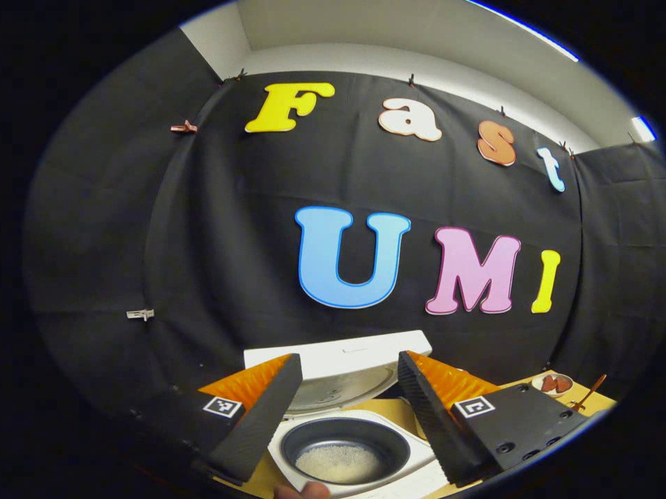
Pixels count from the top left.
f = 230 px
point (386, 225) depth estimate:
61.7 cm.
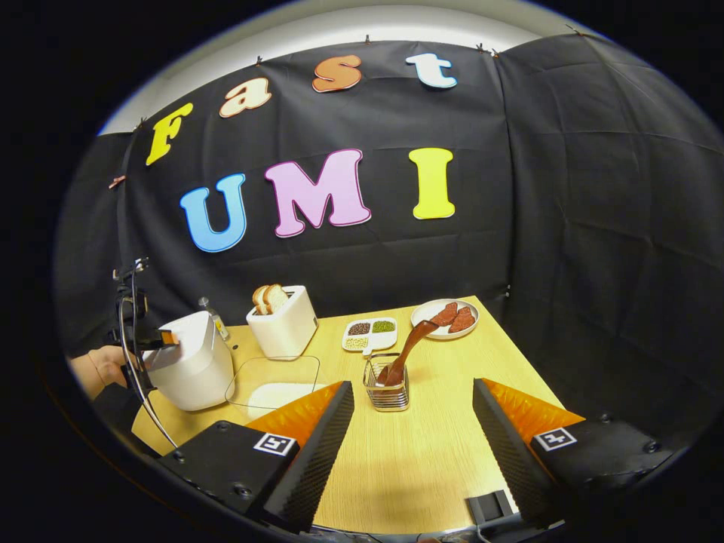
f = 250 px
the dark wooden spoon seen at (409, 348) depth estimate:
39.6 cm.
